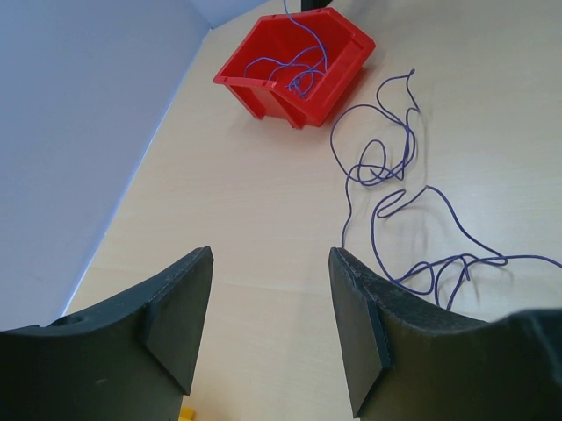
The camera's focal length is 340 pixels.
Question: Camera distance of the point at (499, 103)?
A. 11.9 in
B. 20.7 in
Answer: A

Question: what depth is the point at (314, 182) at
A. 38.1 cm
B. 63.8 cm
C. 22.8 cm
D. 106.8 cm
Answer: A

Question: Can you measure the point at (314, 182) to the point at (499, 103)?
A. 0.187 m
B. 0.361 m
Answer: A

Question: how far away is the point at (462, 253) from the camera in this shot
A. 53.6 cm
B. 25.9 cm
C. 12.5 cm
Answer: B

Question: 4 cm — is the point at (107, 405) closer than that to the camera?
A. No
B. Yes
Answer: A

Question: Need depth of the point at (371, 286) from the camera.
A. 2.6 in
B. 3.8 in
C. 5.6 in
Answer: B

